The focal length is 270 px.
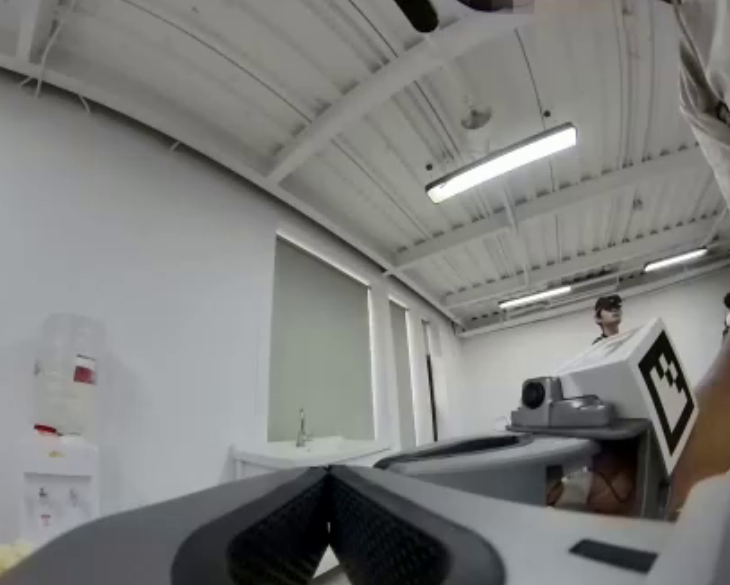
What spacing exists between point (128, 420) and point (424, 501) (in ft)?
4.968

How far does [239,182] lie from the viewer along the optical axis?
204.5 centimetres

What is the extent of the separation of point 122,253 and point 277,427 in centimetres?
149.5

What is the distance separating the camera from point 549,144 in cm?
171.8

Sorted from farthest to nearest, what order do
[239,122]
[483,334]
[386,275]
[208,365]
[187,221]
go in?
[483,334] > [386,275] > [239,122] > [187,221] > [208,365]

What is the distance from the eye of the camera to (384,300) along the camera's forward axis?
3561mm

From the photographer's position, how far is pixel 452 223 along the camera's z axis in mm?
3122

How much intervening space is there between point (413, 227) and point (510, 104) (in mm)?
1576

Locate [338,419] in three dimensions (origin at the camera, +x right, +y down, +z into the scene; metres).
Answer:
(-0.225, 1.137, 2.259)

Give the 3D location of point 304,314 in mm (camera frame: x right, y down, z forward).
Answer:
(-528, 191, 2306)

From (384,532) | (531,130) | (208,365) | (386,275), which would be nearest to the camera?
(384,532)

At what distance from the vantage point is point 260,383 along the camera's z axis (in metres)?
1.642

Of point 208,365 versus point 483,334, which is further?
point 483,334

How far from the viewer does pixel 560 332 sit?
4673 mm

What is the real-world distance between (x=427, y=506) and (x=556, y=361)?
5.857m

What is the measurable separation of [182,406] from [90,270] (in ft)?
2.880

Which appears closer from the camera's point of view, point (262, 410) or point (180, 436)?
point (180, 436)

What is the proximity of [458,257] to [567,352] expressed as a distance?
3.012 meters

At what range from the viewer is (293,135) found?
6.362 feet

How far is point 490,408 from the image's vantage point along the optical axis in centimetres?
483.1

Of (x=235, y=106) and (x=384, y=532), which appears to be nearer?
(x=384, y=532)

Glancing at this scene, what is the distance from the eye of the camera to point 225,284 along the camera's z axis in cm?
165.7

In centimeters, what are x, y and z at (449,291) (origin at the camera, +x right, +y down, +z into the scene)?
(148.2, -3.1, 476.0)
